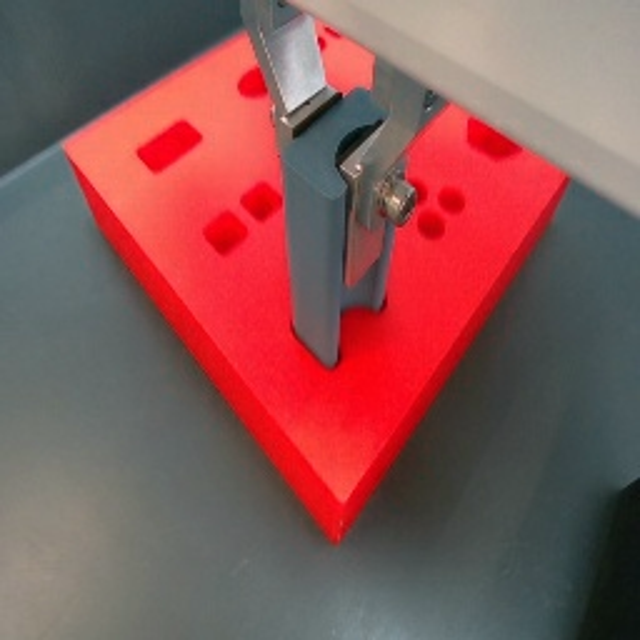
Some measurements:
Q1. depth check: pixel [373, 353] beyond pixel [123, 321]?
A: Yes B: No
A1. B: No

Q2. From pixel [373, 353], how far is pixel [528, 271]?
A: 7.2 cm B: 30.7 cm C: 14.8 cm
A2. C: 14.8 cm

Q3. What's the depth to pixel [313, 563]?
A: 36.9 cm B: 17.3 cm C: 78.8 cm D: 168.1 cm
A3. B: 17.3 cm

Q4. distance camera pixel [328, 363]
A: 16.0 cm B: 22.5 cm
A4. A: 16.0 cm

